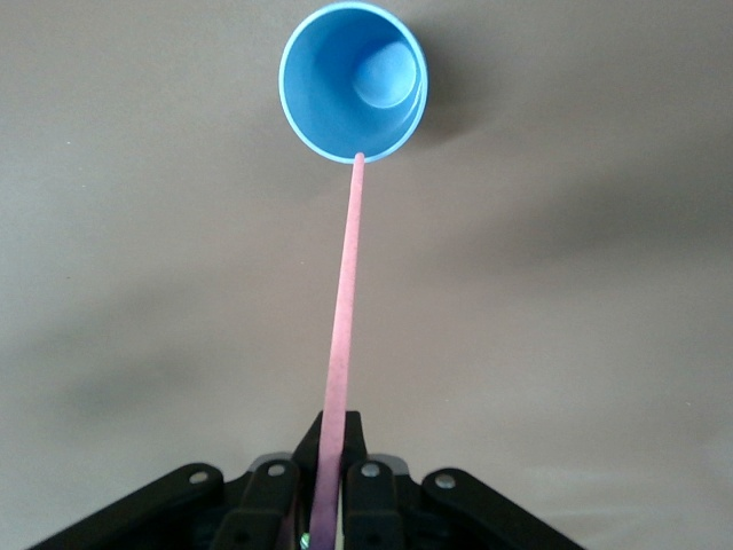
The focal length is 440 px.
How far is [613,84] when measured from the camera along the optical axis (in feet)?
0.980

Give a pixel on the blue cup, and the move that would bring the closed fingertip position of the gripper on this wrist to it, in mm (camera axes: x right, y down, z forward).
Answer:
(353, 81), offset (-1, -199, 153)

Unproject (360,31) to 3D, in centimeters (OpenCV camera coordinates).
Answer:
(-0.6, -15.1, 27.0)

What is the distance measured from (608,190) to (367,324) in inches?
9.22

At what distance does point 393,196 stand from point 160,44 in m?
0.216

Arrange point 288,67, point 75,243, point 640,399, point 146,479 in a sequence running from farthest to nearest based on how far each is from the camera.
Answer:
point 146,479
point 75,243
point 640,399
point 288,67

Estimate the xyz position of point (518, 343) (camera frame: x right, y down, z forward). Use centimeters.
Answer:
(13.7, 6.1, 40.8)

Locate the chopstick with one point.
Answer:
[347,298]

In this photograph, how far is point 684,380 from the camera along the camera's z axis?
39.4cm

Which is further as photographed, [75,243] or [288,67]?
[75,243]

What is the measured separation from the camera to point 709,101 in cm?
29.3

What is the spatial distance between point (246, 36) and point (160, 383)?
38.7 cm

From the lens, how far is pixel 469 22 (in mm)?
298

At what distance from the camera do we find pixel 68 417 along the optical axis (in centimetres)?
58.3

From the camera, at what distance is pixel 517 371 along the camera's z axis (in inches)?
16.65

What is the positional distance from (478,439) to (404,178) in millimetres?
292

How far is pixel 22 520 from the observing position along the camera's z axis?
0.740 m

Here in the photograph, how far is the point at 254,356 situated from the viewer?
0.470 m

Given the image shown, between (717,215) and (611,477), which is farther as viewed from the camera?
(611,477)
